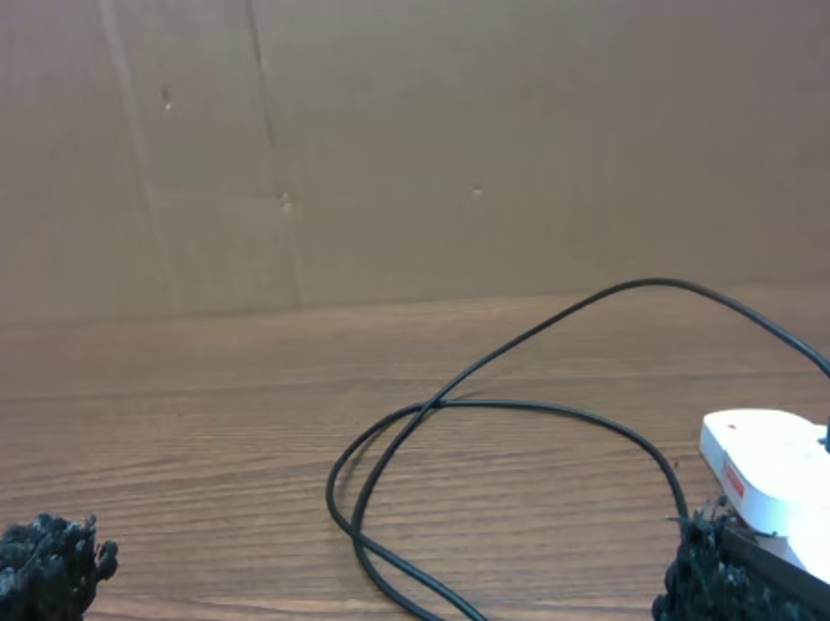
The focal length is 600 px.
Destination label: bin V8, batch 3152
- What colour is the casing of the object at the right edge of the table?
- The casing is white, with a small red mark on its side.
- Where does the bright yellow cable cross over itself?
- The cable is black, not yellow, and it crosses over itself near the middle of the table.
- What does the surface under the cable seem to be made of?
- Wood or wood-look laminate
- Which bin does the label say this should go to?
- The label says it should go to bin V8.
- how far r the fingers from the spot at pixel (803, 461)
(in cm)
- 27.1 centimeters.
